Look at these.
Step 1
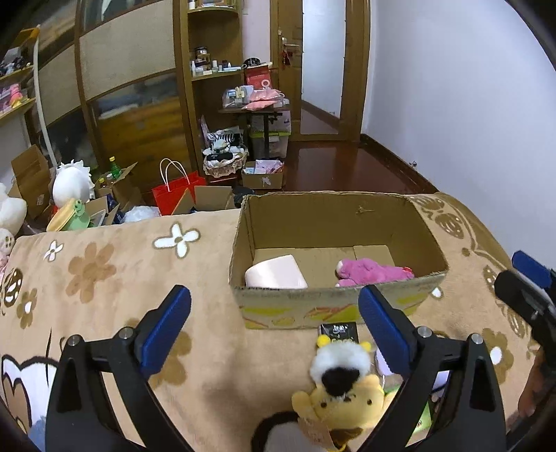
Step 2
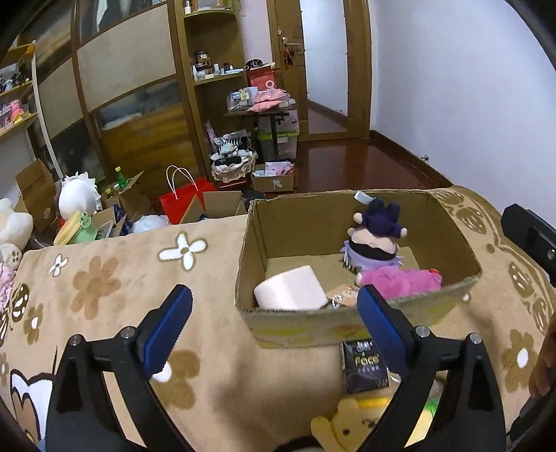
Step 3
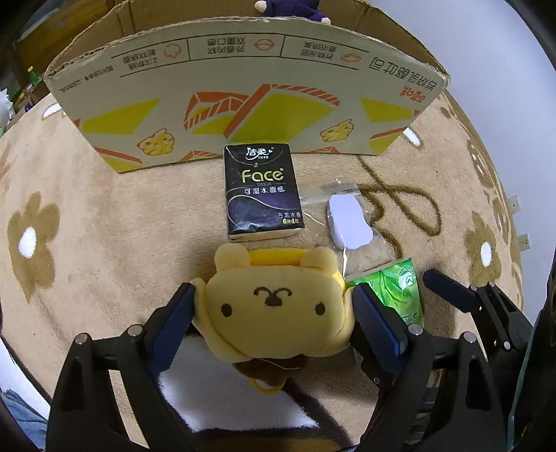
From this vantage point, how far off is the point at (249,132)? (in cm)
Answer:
~13.1 centimetres
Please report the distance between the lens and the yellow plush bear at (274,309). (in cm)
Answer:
~9.4 centimetres
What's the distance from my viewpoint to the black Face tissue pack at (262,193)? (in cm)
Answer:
~13.1 centimetres
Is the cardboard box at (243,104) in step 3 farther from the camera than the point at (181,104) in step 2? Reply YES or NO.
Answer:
NO
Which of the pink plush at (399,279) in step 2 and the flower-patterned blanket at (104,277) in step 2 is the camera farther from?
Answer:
the flower-patterned blanket
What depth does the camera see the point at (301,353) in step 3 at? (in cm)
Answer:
~9.8 centimetres
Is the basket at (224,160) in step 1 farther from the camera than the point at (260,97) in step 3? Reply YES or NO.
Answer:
YES
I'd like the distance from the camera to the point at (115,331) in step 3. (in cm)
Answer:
~10.7 centimetres
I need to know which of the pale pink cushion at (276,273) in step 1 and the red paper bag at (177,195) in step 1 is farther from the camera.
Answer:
the red paper bag
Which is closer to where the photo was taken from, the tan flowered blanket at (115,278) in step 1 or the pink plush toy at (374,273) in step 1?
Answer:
the pink plush toy
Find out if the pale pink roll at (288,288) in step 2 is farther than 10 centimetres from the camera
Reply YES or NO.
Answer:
YES
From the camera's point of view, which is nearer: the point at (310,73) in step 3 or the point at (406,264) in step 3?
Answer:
the point at (310,73) in step 3
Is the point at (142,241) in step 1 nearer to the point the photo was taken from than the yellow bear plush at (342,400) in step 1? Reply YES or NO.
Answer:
NO
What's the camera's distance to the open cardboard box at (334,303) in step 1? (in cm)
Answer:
~20.1 centimetres
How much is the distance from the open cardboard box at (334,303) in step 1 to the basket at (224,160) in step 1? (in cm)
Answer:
~111.7 centimetres
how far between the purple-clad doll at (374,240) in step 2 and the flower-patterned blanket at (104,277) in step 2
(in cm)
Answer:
~46.9 centimetres
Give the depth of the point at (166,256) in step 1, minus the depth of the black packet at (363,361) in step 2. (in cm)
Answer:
17.0 centimetres
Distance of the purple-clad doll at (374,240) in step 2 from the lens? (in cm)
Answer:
~24.5 centimetres
